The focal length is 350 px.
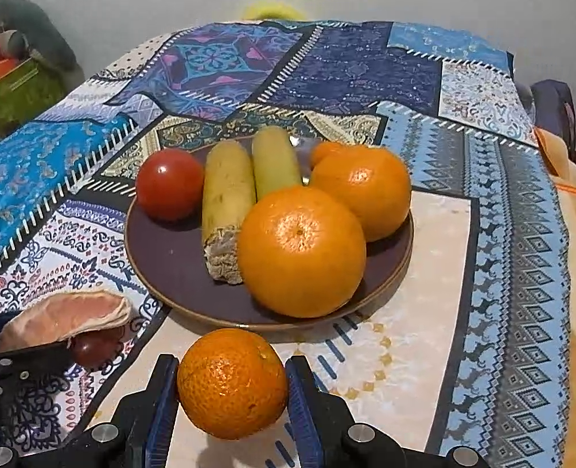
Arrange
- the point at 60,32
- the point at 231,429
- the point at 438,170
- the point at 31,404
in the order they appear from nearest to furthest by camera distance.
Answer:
the point at 231,429
the point at 31,404
the point at 438,170
the point at 60,32

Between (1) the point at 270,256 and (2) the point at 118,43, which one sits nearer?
(1) the point at 270,256

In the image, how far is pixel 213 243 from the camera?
19.5 centimetres

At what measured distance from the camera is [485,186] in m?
0.269

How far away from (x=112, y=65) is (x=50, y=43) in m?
1.098

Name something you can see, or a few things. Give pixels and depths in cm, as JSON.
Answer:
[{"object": "tomato", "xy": [170, 183], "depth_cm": 22.3}, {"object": "brown plate", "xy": [176, 268], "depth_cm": 21.2}]

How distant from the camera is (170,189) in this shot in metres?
0.223

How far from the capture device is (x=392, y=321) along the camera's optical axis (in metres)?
0.193

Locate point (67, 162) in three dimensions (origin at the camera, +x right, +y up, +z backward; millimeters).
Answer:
(-233, 86, -328)

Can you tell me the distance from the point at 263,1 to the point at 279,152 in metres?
1.162

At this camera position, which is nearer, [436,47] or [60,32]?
[436,47]

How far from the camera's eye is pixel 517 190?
26.0 cm

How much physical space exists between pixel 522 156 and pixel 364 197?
0.233m

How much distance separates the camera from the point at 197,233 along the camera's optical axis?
0.242 metres

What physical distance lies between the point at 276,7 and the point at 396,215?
1225 mm

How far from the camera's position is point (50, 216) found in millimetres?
275

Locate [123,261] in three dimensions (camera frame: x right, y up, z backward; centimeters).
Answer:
(-11.6, -1.8, -23.3)

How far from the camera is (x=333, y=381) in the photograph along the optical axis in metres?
0.171
